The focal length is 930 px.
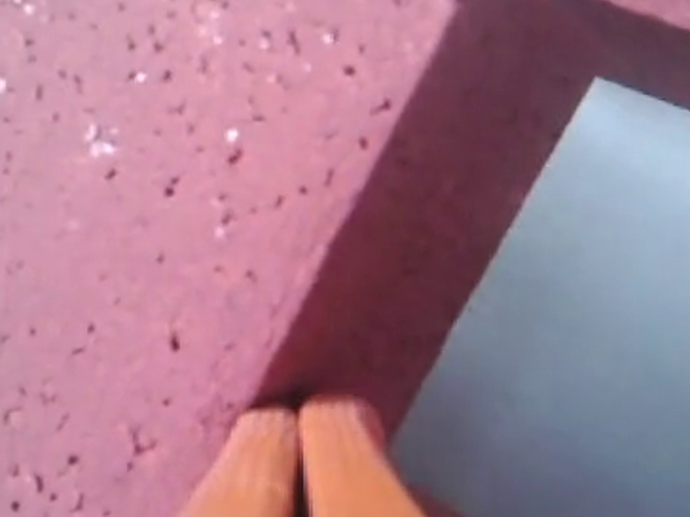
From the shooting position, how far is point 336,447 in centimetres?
10.2

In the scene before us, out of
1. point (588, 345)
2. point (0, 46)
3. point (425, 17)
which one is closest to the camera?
point (425, 17)

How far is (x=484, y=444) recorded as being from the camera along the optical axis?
0.25m

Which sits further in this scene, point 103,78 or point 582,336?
point 582,336

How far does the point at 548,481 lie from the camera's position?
24.3 centimetres

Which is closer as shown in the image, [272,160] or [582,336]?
[272,160]

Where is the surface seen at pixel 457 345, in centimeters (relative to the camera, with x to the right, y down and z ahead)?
(3.0, 2.4, 25.6)

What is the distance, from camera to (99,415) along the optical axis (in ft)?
0.40

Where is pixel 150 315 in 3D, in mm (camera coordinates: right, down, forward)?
(-25, 7, 120)

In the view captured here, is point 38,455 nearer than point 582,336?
Yes

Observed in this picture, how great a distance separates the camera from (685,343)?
0.24 m

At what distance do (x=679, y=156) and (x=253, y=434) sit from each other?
18.1 centimetres

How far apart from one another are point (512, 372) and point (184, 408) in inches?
5.85

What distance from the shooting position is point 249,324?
0.12 meters

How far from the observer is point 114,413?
12.0 cm

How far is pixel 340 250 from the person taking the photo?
0.11 metres

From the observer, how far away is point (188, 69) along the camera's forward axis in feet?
0.39

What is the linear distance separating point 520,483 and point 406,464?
30 mm

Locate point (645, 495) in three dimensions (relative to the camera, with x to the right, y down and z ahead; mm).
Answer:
(73, 58, 236)

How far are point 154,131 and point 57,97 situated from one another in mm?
17

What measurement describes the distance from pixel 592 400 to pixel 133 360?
0.508ft

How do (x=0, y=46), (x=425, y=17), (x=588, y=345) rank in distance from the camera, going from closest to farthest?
(x=425, y=17) < (x=0, y=46) < (x=588, y=345)

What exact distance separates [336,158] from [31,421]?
5.5 cm
